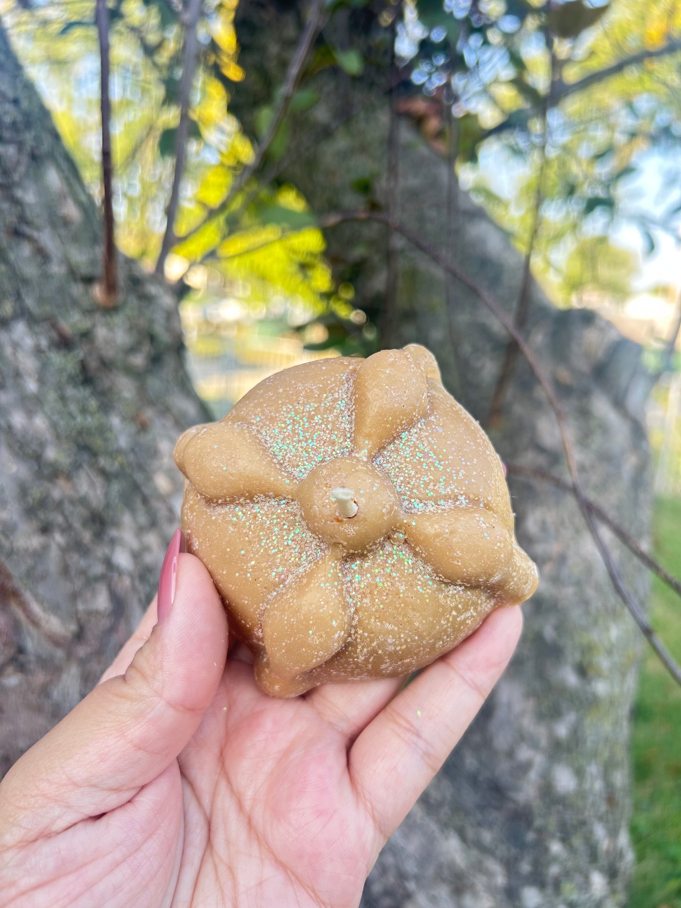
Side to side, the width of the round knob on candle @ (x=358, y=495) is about two centimetres.
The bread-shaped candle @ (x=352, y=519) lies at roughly seventeen centimetres from the camera.
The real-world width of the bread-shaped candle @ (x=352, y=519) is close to seven centimetres.
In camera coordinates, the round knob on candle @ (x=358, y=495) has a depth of seventeen centimetres.
